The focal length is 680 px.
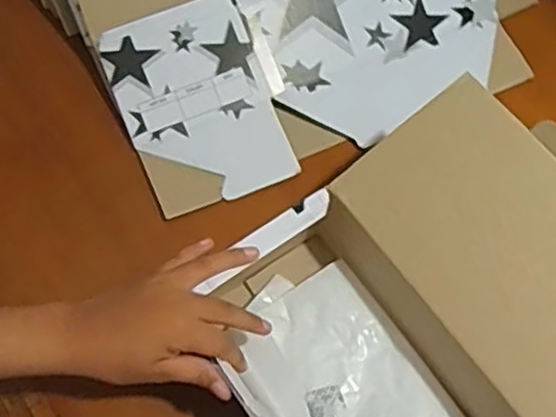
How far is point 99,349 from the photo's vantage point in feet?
1.50

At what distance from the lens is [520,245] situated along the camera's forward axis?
50.8cm

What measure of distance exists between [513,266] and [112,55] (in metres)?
0.41

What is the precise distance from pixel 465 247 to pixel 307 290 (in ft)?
0.47

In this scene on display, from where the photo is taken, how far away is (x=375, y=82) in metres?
0.70

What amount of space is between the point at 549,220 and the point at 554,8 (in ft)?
1.22

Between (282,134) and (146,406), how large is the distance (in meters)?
0.28

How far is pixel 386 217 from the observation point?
54.1 centimetres

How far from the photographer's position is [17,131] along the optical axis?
67.5 centimetres

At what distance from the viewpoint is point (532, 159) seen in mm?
513

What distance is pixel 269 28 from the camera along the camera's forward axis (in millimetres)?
676

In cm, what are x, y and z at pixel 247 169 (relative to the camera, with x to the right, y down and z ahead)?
(-2.9, -3.9, 65.5)

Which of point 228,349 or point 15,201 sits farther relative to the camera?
point 15,201

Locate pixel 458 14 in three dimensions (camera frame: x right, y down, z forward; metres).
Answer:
(0.197, -0.212, 0.723)

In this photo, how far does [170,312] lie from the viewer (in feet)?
1.56

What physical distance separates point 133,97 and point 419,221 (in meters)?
0.30

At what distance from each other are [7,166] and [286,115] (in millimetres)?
277

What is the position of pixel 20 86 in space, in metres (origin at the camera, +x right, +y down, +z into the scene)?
(-0.269, -0.128, 0.698)

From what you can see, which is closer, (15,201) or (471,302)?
(471,302)

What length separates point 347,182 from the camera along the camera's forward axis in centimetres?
54.9
